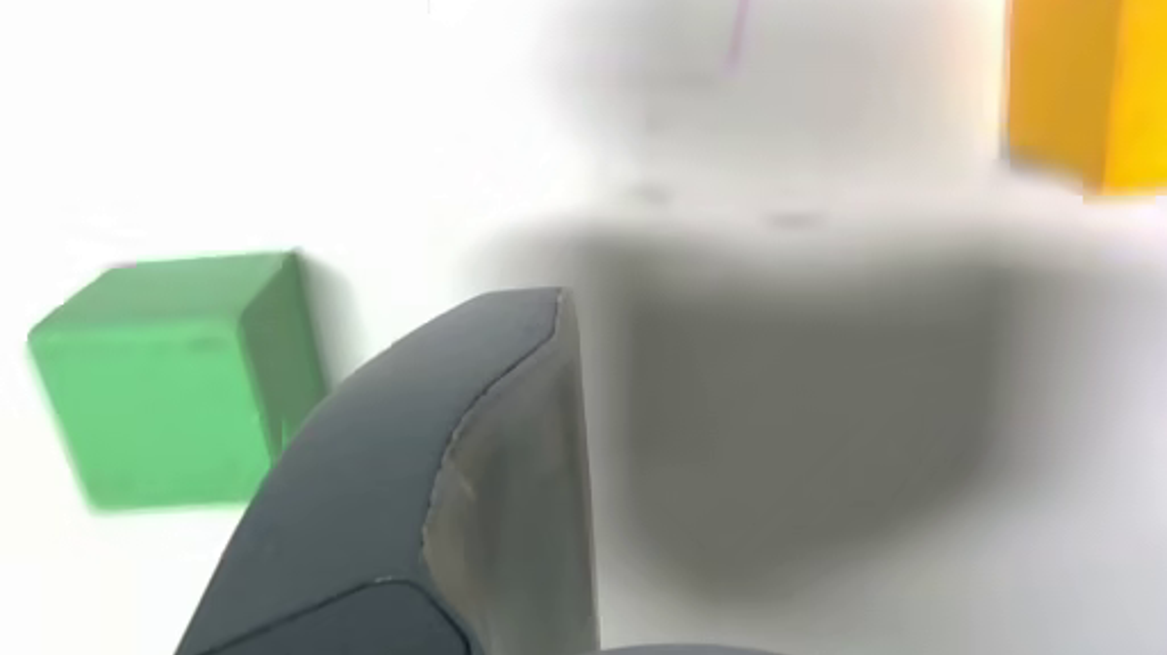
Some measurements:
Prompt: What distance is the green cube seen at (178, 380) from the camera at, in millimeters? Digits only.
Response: 161

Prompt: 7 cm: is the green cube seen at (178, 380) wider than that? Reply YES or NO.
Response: NO

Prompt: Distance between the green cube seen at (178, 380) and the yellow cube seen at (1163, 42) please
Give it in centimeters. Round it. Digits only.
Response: 17

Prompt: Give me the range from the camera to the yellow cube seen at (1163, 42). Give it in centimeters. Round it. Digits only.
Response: 14

